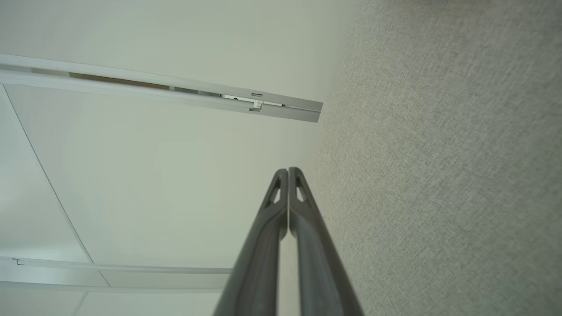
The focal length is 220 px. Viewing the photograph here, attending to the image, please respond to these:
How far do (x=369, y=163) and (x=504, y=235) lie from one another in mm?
126

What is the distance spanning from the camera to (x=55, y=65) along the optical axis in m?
0.603

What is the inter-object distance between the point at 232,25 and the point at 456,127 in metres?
0.617

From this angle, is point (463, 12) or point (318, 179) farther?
point (318, 179)

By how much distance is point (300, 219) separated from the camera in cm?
7.4

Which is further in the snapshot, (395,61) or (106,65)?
(106,65)

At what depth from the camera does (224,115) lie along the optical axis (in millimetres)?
732

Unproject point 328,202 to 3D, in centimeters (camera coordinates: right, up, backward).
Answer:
(6.9, -6.7, -31.4)

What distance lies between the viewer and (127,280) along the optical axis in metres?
1.169

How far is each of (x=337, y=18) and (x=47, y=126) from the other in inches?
39.62

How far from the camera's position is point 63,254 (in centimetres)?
106.8

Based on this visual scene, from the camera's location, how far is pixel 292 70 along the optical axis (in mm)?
666

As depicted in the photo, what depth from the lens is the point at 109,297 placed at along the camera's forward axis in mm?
1150

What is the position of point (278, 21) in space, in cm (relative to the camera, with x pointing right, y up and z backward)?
(-0.9, 37.4, -59.2)

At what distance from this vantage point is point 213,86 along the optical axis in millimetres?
678

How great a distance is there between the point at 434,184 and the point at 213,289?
56.31 inches

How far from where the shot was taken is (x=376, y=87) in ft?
0.765

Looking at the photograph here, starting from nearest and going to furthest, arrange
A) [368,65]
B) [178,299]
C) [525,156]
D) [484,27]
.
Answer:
[525,156], [484,27], [368,65], [178,299]

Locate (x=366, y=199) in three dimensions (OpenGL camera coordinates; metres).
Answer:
(0.089, -0.045, -0.226)

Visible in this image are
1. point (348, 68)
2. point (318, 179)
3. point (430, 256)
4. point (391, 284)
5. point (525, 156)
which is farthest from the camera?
point (318, 179)

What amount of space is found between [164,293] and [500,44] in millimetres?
1560

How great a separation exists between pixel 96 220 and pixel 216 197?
0.576 metres

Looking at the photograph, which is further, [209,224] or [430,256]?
[209,224]
